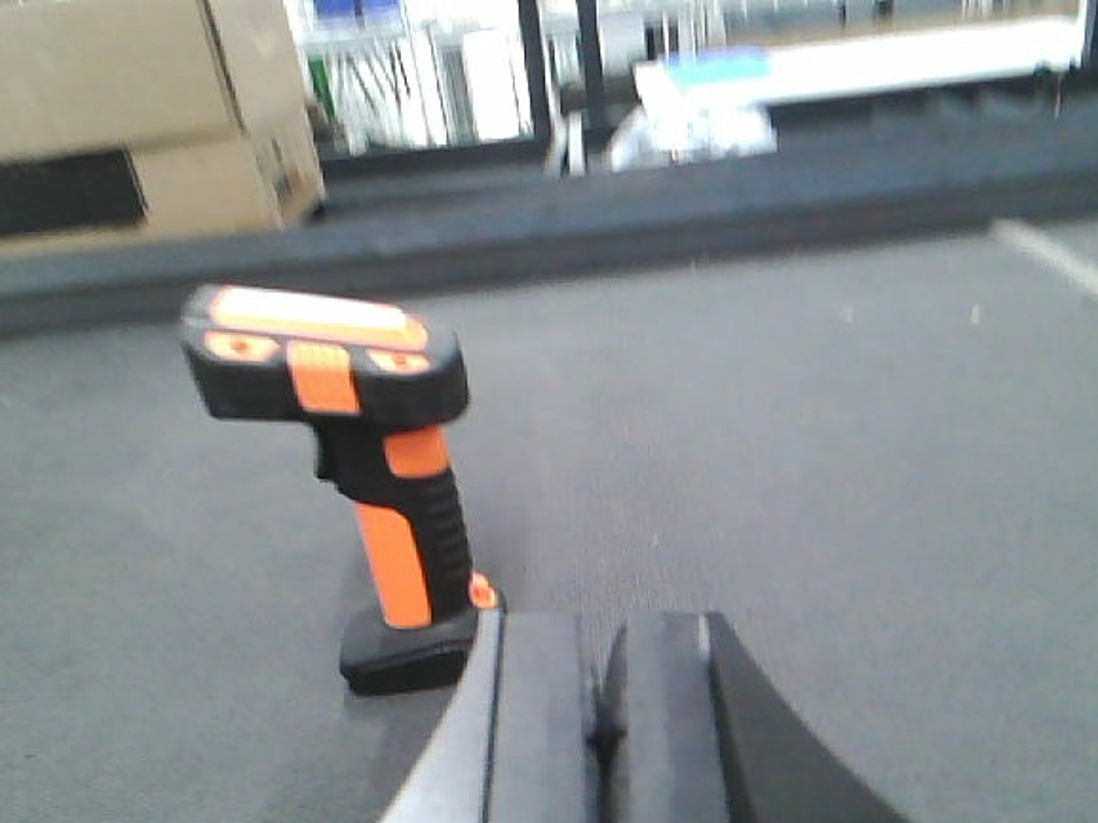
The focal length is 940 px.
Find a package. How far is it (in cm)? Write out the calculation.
Location: (242, 181)
Opposite edges: (146, 148), (162, 238)
Span in the image = √((162 - 146)² + (238 - 148)²) = 91 px
Real span ≈ 8.5 cm
Distance from the camera = focal length × real span / span in the image = 940 × 8.5 / 91 = 87.8 cm
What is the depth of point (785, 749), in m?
0.09
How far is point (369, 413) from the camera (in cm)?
35.5
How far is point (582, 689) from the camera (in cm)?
9.7
